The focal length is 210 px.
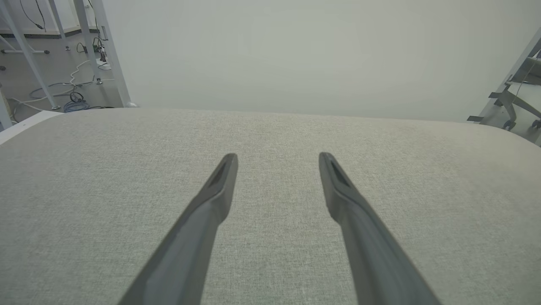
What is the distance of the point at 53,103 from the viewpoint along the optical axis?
1021mm

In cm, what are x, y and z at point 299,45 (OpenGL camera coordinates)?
(7.7, 26.5, -54.3)

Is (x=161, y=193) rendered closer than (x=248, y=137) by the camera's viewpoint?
Yes

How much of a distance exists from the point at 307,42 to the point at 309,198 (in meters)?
0.454

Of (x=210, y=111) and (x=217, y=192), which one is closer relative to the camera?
(x=217, y=192)

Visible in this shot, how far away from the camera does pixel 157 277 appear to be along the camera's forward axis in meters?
0.051

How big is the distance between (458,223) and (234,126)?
0.322 metres

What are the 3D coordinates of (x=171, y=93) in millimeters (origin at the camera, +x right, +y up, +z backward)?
(-296, 157, -617)

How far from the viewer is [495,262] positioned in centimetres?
18.9

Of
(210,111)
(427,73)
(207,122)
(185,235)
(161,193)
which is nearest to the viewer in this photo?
(185,235)

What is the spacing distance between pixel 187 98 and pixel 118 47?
0.213 m

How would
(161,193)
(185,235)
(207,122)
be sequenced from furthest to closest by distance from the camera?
(207,122), (161,193), (185,235)

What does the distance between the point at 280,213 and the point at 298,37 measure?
1.564 feet

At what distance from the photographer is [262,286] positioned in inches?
6.36

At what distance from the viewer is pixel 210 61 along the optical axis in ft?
1.841

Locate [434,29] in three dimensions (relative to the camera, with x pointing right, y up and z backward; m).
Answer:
(0.437, 0.307, -0.527)

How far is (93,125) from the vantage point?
0.324 meters

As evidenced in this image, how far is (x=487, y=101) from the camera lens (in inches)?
26.20

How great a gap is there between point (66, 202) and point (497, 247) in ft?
1.487

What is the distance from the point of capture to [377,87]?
623mm

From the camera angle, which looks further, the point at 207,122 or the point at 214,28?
the point at 214,28

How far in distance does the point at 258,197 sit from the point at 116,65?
60.7 centimetres

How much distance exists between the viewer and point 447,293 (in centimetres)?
16.7
